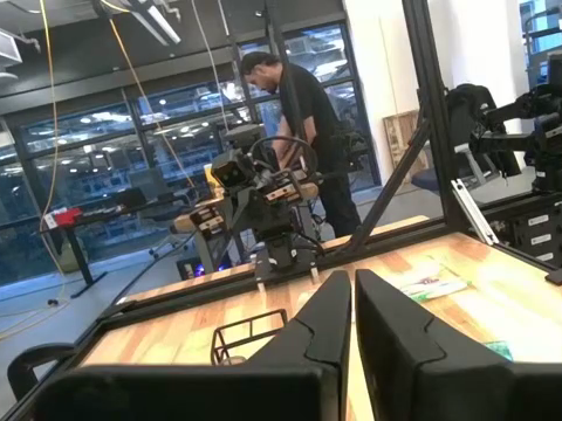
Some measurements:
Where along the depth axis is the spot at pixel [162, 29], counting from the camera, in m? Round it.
3.99 meters

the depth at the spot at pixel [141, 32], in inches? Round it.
162 inches

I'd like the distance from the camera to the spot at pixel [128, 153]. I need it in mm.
4314 millimeters

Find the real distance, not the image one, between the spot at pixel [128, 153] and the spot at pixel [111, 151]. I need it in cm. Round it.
17 centimeters

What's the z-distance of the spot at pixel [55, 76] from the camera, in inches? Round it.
165 inches

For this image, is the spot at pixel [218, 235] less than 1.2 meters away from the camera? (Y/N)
Y

